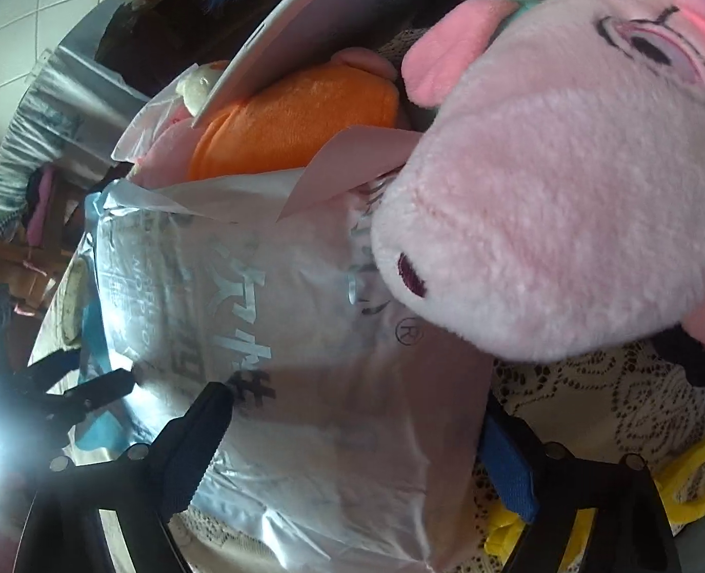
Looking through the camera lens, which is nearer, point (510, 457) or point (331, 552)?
point (510, 457)

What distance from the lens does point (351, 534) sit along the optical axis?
0.286 feet

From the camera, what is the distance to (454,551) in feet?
0.27

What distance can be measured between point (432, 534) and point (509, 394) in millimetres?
56

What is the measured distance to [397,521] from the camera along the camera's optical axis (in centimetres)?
8.3

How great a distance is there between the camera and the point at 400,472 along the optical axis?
8.4 centimetres

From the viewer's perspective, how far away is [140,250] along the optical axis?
0.390ft

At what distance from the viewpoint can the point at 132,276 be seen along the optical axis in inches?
4.89

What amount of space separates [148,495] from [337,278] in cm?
7.8

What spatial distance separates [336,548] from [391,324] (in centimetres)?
9.2

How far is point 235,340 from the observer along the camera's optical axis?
102mm

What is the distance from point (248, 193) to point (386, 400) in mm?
77

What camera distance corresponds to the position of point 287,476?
0.10m

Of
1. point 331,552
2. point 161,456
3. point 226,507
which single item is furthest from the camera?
point 226,507

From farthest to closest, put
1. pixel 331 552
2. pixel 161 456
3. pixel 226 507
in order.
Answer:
pixel 226 507 → pixel 331 552 → pixel 161 456

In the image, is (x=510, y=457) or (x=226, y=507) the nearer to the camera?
(x=510, y=457)

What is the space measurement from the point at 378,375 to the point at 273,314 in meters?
0.04

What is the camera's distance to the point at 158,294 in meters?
0.12

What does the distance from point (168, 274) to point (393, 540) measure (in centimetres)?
13.1

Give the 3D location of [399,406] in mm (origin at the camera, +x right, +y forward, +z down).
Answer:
(13, 82, 33)

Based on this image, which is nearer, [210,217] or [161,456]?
[161,456]

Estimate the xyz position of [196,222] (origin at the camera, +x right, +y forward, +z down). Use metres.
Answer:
(-0.057, 0.104, -0.024)

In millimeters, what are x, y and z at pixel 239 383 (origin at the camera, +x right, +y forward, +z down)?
(-40, 103, 34)
